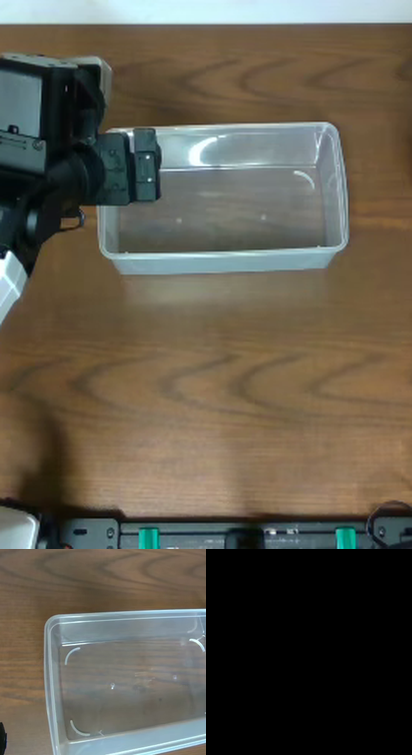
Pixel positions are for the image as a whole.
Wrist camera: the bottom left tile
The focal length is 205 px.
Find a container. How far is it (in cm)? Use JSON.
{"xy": [51, 688], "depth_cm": 23.6}
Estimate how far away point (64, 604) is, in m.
0.368
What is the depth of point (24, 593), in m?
0.356
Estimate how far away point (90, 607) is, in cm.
37.8
